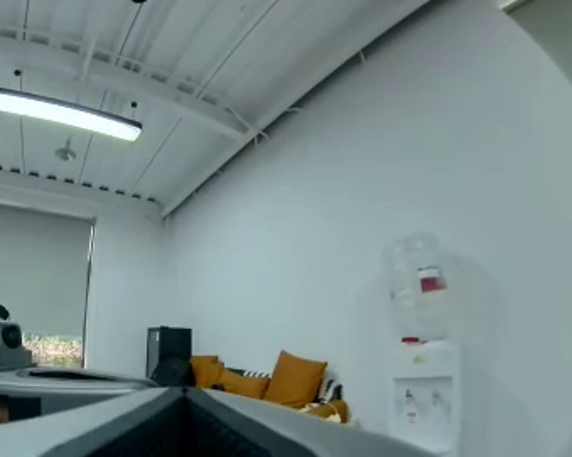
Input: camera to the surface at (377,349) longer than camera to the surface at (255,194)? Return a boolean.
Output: false
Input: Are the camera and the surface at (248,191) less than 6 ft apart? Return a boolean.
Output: false
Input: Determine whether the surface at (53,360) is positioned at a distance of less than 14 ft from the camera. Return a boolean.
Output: true
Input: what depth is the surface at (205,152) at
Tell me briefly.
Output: Looks like 9.1 ft.
